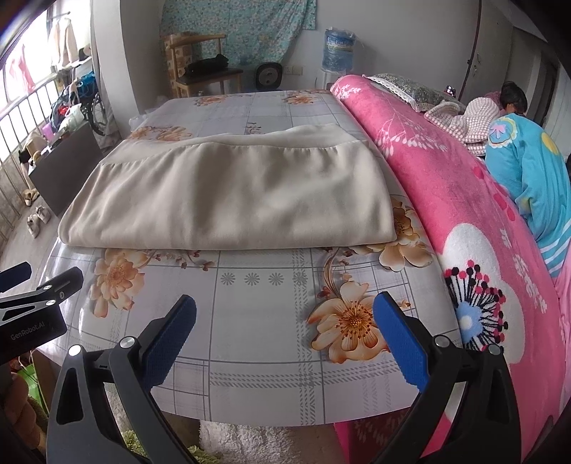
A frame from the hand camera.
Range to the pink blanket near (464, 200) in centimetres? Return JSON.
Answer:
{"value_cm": 25}
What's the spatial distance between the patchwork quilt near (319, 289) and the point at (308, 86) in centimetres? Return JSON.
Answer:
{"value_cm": null}
